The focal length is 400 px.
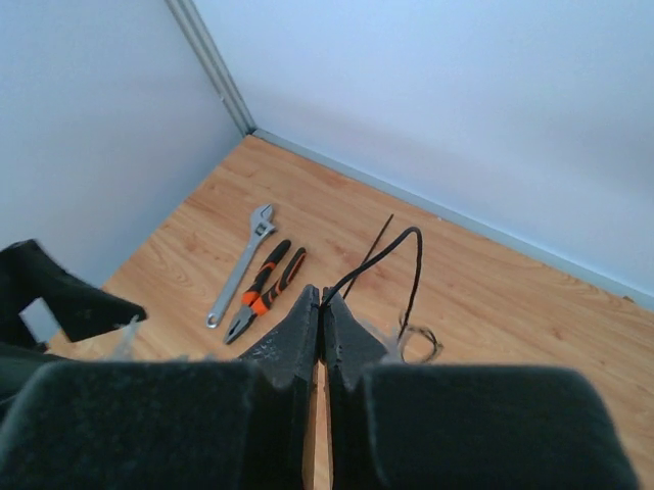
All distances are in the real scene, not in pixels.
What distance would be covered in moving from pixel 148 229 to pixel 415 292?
1.911ft

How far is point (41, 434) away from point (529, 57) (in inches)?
18.02

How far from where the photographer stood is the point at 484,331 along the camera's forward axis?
0.545 m

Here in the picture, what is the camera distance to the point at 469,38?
40.5 centimetres

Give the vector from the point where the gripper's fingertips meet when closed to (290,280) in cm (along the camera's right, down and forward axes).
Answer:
(-4.9, 4.4, 51.5)

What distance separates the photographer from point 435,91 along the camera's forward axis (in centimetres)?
48.9

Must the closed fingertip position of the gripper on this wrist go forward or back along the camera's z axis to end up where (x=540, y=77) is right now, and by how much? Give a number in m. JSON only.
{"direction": "forward", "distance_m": 0.240}

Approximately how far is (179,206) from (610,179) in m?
0.741

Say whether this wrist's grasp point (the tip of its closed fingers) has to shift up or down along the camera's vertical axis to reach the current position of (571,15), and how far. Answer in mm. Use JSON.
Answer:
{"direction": "up", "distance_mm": 210}

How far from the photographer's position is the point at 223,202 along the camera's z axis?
0.808 m

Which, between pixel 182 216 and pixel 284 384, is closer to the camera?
pixel 284 384

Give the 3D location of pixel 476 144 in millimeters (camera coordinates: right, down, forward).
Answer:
(198, -127, 514)

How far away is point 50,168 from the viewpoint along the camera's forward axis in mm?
660

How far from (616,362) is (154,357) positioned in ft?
2.195

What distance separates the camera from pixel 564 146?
431 millimetres

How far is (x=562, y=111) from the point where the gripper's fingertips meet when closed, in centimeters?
38.8

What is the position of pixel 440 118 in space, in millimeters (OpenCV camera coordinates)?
(153, -162, 519)

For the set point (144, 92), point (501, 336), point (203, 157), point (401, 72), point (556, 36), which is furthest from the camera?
point (203, 157)

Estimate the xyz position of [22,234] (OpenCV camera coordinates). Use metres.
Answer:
(-0.514, -0.014, 0.671)

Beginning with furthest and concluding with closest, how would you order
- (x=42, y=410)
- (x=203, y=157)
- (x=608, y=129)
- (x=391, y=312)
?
(x=203, y=157) > (x=391, y=312) > (x=608, y=129) > (x=42, y=410)

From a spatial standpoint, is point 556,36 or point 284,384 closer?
point 284,384

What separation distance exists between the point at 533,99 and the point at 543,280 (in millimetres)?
267

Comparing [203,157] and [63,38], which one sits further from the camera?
[203,157]

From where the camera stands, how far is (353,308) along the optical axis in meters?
0.614

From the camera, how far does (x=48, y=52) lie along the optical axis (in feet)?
1.940

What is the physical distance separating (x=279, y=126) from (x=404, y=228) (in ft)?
1.202

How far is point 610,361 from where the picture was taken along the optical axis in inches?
19.18
